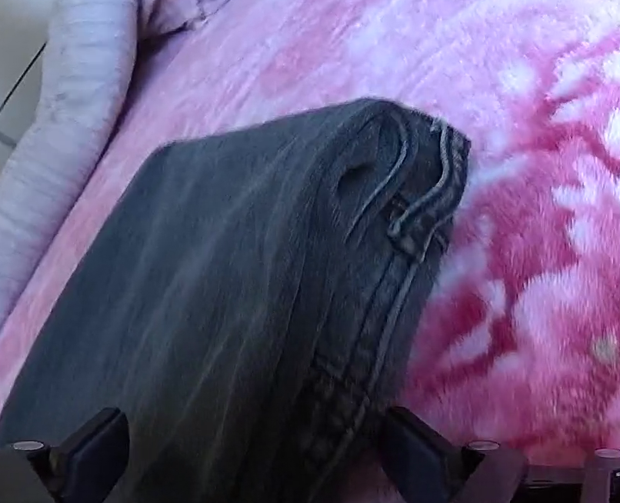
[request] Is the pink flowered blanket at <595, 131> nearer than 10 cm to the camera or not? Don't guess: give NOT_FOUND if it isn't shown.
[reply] nope
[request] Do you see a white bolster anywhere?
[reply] yep
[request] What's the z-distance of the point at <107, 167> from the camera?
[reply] 79 cm
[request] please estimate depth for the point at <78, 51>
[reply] 81 cm
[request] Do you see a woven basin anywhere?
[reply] nope
